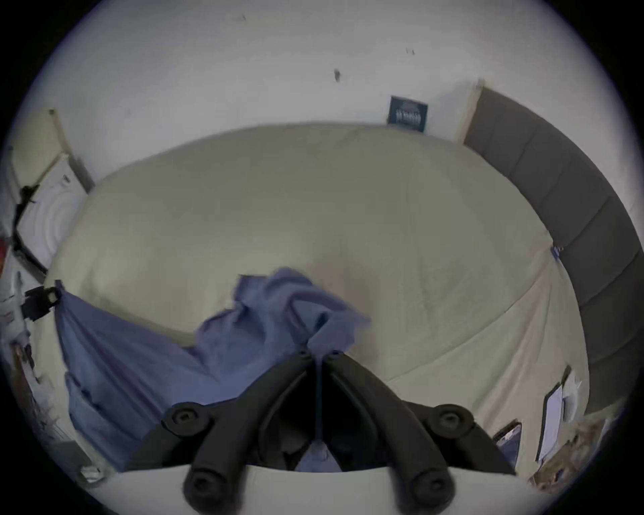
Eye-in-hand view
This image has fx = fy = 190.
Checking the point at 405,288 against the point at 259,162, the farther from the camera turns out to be the point at 259,162.
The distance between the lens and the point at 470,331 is 189 mm.
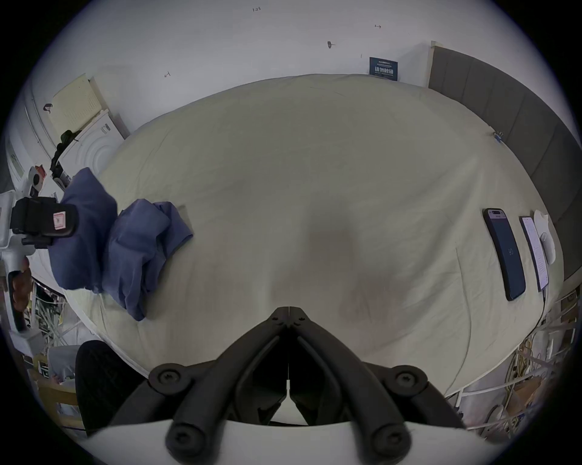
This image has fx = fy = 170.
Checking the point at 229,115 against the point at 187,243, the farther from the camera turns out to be the point at 229,115.
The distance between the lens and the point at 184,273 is 181 mm.
